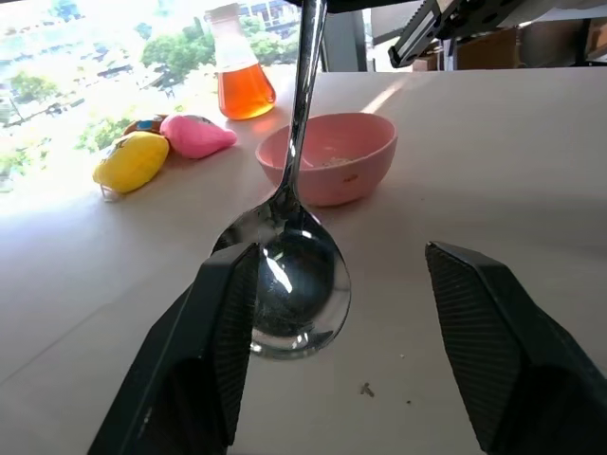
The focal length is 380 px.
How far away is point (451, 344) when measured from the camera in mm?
88

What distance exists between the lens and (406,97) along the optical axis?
581 millimetres

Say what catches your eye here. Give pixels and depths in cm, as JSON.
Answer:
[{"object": "bowl", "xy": [328, 156], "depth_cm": 40.3}]

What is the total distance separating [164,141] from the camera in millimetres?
518

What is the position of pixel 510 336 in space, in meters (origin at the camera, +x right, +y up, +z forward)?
(0.034, -0.018, 0.064)

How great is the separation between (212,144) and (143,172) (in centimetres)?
10.3

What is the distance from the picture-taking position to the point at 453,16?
204mm

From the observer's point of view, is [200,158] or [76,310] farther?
[200,158]

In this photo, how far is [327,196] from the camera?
1.086ft

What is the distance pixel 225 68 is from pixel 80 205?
31.0 cm

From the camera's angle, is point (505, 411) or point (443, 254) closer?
point (505, 411)

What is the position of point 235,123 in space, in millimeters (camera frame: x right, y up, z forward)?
(-122, 181, 661)

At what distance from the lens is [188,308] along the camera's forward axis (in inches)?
2.68

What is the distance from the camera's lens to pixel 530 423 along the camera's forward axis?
0.063 metres

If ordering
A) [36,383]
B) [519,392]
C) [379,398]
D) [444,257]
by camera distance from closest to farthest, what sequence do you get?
[519,392]
[444,257]
[379,398]
[36,383]

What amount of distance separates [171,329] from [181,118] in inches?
20.29

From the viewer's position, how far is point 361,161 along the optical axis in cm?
31.7

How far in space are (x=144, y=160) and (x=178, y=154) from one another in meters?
0.054
